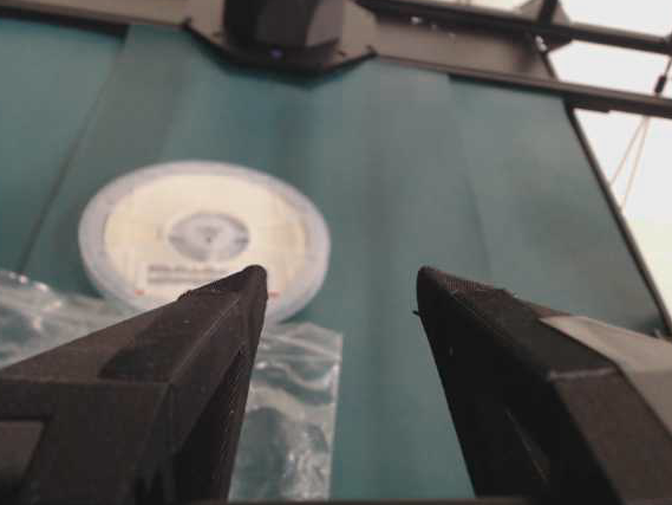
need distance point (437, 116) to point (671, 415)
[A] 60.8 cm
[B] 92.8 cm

A

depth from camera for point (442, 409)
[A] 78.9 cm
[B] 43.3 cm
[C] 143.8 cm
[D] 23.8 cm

B

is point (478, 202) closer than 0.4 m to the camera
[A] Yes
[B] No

B

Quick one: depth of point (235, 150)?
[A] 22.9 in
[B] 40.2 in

A

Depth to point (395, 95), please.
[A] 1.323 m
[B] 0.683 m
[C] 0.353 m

B

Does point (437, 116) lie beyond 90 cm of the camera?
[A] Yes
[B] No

B

